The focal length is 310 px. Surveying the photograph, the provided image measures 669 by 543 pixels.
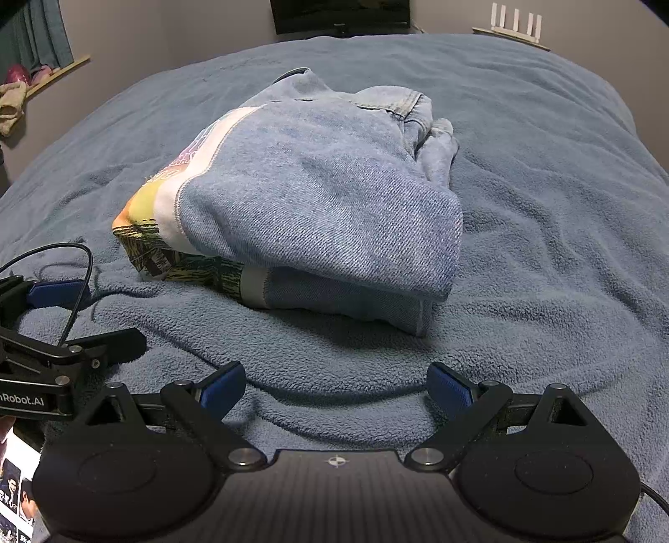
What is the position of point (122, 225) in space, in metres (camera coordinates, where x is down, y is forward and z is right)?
(-0.047, 0.192, -0.158)

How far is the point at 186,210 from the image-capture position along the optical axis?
16.8 centimetres

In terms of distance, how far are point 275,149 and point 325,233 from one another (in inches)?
3.12

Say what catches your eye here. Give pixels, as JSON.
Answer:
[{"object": "shelf", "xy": [46, 81]}]

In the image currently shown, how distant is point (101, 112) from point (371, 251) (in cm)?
104.7

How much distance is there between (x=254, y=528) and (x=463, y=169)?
0.305 metres

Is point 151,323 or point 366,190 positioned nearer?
point 366,190

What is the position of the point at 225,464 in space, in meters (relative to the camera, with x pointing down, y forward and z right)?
(0.037, 0.053, -0.021)

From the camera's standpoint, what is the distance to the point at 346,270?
0.465 feet

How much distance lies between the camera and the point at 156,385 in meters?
0.166

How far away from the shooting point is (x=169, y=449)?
2.04 inches

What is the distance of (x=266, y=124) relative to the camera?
0.199 metres

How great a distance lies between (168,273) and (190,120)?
32.2 cm

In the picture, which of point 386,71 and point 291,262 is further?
point 386,71

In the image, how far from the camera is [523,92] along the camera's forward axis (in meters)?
0.355

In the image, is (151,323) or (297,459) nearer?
(297,459)

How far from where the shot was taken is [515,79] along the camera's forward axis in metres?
0.387

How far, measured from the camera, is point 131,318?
7.62 inches
